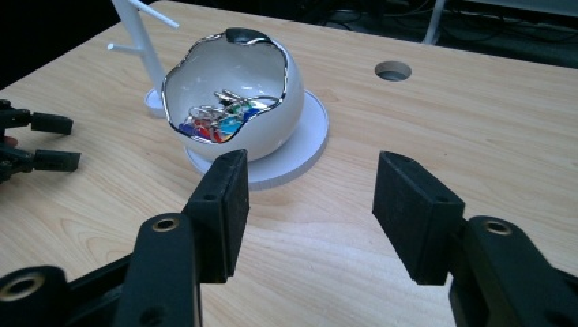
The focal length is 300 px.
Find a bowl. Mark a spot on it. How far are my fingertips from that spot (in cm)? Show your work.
Where the fingertips would meet: pixel (311, 180), depth ≈ 11.2 cm
Bowl: pixel (233, 91), depth ≈ 33.6 cm
Forward = object depth − fingertip depth = 33.6 − 11.2 = 22.4 cm
Right of the fingertips ≈ -7.1 cm
Down from the fingertips ≈ -8.8 cm
Total distance = √(forward² + right² + down²) = √(22.4² + (-7.1)² + (-8.8)²) = 25.1 cm
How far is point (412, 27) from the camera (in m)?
1.710
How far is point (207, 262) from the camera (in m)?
0.077
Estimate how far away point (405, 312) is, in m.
0.220
